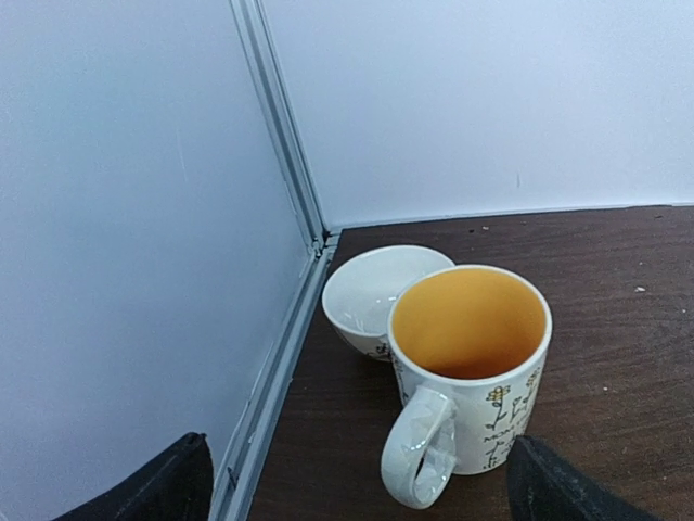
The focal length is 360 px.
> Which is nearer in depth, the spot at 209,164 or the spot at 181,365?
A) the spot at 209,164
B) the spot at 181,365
B) the spot at 181,365
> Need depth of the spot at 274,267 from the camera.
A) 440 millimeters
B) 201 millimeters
A) 440 millimeters
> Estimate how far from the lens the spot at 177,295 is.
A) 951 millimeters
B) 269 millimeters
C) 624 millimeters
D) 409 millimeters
B) 269 millimeters
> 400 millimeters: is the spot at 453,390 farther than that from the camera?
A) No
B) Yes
A) No
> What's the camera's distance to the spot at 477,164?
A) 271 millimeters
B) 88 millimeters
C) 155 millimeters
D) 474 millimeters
D) 474 millimeters
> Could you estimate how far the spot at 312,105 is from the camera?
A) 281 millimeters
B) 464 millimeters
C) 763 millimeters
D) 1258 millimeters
B) 464 millimeters
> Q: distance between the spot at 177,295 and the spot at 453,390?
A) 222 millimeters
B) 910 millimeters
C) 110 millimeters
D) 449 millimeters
A) 222 millimeters
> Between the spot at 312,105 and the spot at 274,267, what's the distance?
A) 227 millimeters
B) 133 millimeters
A) 227 millimeters
